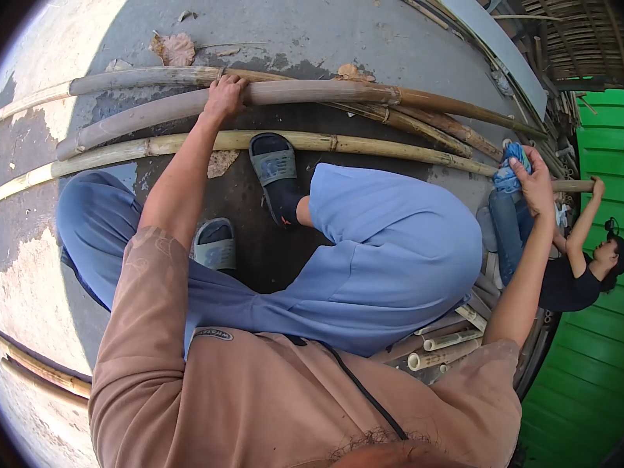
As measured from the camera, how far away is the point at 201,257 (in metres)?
0.587

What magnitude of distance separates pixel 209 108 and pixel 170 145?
17.3 cm

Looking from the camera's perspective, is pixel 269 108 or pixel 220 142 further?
pixel 269 108

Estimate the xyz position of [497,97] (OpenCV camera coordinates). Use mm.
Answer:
(1344, -1040, 1158)

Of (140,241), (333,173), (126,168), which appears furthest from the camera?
(126,168)

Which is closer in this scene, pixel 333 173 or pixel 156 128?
pixel 333 173

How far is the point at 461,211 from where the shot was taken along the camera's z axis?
0.222 metres

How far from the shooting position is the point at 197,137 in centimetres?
35.6

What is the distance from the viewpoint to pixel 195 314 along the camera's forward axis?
0.311 meters

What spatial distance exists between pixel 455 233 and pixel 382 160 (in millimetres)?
648

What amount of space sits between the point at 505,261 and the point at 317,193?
117.8cm

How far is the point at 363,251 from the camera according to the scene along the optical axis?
258 mm

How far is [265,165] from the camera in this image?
1.960 ft

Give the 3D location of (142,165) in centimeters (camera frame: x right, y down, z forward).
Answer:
(-48.3, -19.3, 53.3)

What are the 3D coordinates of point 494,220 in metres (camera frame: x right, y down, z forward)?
(0.931, -0.074, 0.971)

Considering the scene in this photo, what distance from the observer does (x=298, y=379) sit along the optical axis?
219 mm

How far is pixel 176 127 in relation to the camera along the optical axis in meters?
0.567

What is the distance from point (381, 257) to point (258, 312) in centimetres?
23.0

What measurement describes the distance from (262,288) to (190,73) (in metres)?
0.670

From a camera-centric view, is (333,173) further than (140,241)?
Yes

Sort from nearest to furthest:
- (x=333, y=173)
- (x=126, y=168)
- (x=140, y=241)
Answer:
(x=140, y=241) < (x=333, y=173) < (x=126, y=168)

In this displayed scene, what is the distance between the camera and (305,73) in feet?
2.228

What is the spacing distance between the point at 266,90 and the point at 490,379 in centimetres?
74.0
